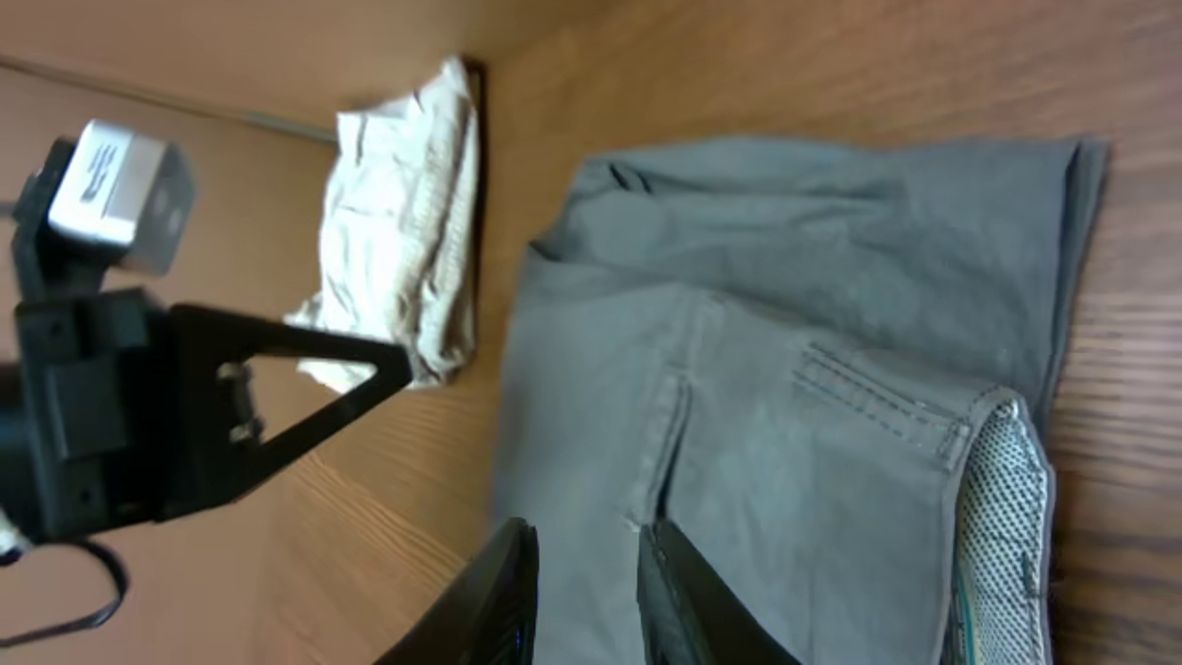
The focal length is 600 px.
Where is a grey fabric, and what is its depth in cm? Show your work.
Location: (745, 259)
Edge pixels: (503, 400), (1048, 403)
Size in the image = √((1048 − 503)² + (403 − 400)²) = 545 px
Real size ≈ 24.3 cm
Depth = focal length × real size ÷ size in the image = 600 × 24.3 ÷ 545 = 26.8 cm
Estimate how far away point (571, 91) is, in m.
0.402
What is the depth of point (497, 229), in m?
0.444
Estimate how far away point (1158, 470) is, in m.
0.160
